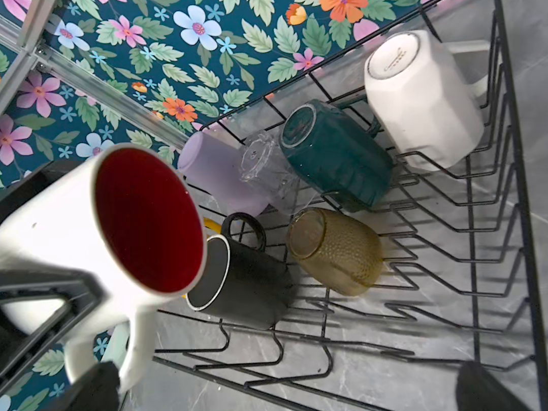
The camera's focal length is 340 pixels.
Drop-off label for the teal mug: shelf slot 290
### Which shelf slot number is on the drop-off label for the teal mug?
Slot 290

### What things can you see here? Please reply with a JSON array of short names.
["white mug with red interior", "black mug", "teal mug", "white mug", "amber glass", "clear glass", "lilac cup", "black wire rack", "floral patterned surface", "grey marbled surface", "gripper"]

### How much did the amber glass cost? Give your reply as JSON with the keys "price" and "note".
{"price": null, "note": "The photo doesn't show what the glass cost, so I can't tell."}

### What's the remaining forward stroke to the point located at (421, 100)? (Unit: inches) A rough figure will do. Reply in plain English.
8 inches forward.

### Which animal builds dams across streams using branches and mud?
Beavers build dams across streams using branches and mud.

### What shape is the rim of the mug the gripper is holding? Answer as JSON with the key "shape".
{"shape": "round"}

